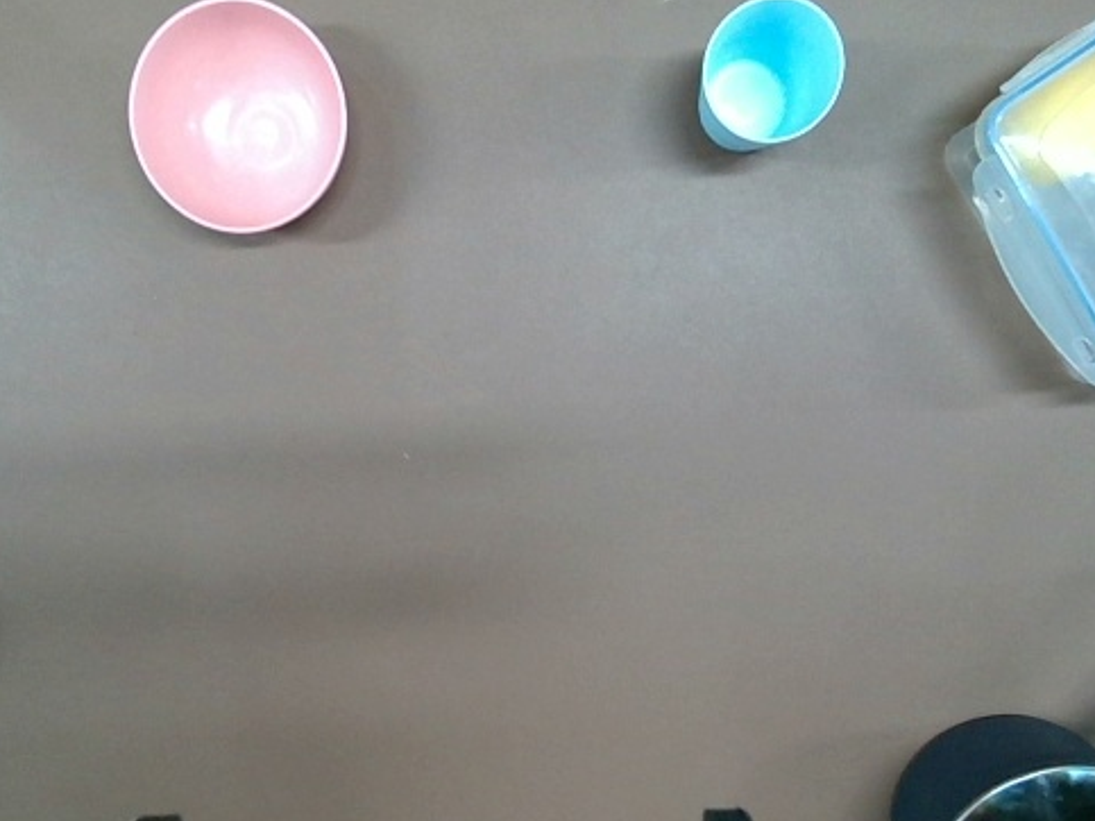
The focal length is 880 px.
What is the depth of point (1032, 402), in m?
0.579
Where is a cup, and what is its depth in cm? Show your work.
Position in the image: (776, 55)
Edges: (703, 72), (842, 72)
Size in the image = 842 - 703 = 139 px
Actual size ≈ 8.4 cm
Distance = focal length · actual size / size in the image = 880 · 8.4 / 139 = 53.2 cm
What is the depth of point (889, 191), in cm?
55.9
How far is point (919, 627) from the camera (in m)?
0.614
